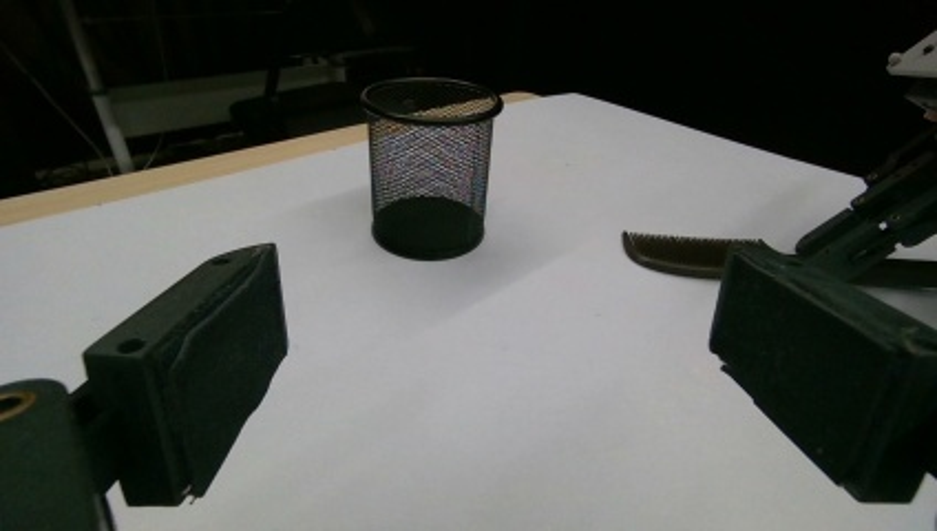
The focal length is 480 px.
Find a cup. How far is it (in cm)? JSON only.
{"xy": [443, 191], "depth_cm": 30.2}
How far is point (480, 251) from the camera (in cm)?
34.2
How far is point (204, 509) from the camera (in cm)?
18.3
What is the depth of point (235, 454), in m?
0.20
